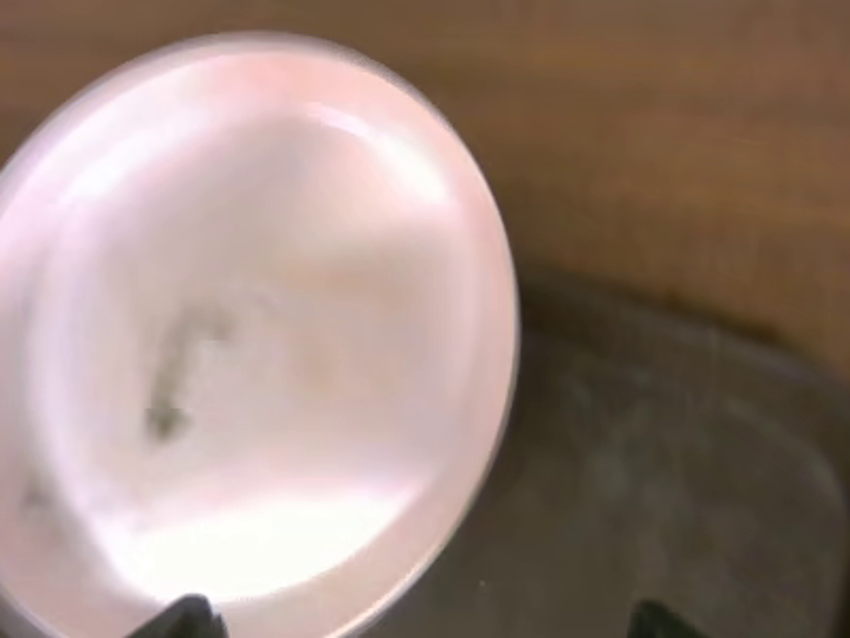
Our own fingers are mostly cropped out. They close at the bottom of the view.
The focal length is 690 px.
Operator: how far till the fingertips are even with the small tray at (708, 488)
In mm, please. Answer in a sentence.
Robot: Along where the gripper points, the separation between its tips and the small tray at (708, 488) is 92 mm.
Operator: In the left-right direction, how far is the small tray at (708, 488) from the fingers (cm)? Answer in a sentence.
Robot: Seen from the wrist camera, the small tray at (708, 488) is offset from the fingertips by 8.2 cm right.
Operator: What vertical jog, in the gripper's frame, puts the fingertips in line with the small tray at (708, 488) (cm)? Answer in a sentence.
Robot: The TCP, moving up or down in the tool frame to center on the small tray at (708, 488), needs to go 3.7 cm down.
